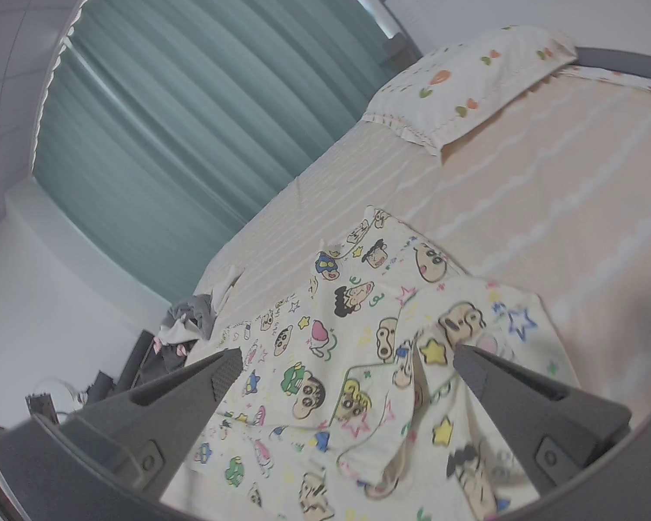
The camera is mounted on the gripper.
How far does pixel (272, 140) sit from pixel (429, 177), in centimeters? roughly 135.3cm
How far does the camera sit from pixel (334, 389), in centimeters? Estimated at 22.8cm.
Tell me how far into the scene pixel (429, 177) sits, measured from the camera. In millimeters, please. Its depth is about 332mm.
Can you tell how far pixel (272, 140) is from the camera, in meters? I'd estimate 1.379m.
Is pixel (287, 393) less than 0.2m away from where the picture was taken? no
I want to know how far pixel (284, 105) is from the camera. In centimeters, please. Around 123.9cm.
